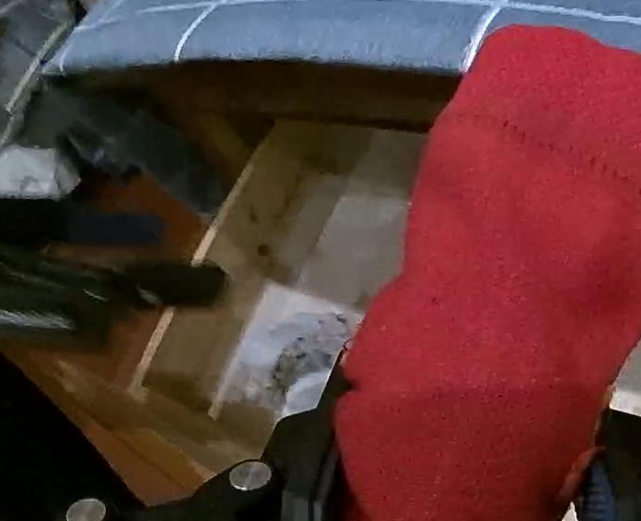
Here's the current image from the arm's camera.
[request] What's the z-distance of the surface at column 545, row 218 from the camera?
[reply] 8.4 cm
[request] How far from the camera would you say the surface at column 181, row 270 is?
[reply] 22.0 cm
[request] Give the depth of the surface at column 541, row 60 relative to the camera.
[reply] 8.9 cm
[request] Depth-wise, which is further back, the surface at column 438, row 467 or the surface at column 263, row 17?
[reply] the surface at column 263, row 17
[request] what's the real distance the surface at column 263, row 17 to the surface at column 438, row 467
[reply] 16.8 cm
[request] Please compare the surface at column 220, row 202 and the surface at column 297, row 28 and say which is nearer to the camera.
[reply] the surface at column 297, row 28
